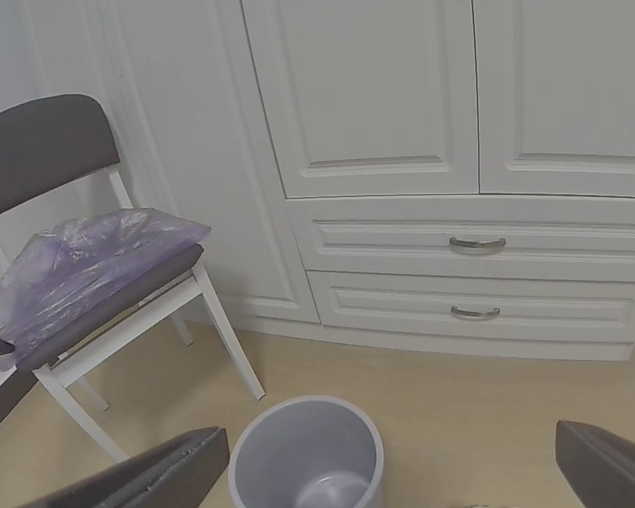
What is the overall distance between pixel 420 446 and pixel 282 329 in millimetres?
520

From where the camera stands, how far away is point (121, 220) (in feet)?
2.40

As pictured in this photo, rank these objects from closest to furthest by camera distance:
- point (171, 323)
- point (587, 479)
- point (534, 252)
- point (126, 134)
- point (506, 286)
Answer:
point (587, 479) → point (534, 252) → point (506, 286) → point (126, 134) → point (171, 323)

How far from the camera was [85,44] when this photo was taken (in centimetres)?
76.3

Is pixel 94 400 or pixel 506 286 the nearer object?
pixel 506 286

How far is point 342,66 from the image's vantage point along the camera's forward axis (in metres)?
0.58

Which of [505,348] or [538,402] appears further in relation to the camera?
[505,348]

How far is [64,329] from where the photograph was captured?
52.5cm

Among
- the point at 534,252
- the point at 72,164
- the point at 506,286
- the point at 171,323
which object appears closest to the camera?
the point at 534,252

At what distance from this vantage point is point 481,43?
467mm

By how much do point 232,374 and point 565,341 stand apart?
0.87 metres

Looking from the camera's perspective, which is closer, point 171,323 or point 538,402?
point 538,402

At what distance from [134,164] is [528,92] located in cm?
92.8

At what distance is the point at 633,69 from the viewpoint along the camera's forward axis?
37.7cm

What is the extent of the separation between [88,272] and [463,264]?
2.277ft

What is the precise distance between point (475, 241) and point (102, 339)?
2.291ft

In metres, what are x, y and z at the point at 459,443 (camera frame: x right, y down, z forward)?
(0.283, 0.396, 0.653)

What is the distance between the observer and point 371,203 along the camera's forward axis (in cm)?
69.6

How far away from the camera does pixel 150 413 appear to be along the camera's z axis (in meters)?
0.92

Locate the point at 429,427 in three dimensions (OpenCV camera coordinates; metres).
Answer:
(0.233, 0.378, 0.704)

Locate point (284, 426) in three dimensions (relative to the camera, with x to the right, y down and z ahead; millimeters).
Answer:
(-62, 288, 576)

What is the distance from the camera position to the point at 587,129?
46.0 cm

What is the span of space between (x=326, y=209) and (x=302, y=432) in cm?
43.2
